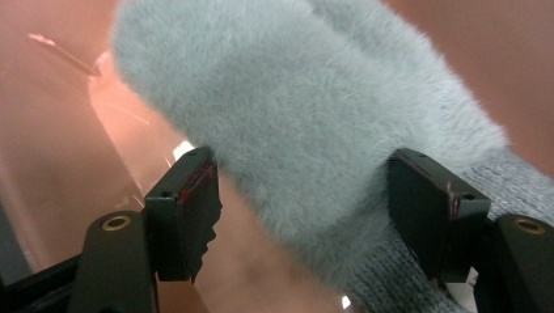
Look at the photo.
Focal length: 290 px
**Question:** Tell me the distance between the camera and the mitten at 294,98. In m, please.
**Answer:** 0.090

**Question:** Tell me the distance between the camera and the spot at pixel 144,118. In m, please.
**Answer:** 0.167

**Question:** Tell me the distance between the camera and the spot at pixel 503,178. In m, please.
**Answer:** 0.089

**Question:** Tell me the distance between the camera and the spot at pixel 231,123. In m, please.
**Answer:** 0.091

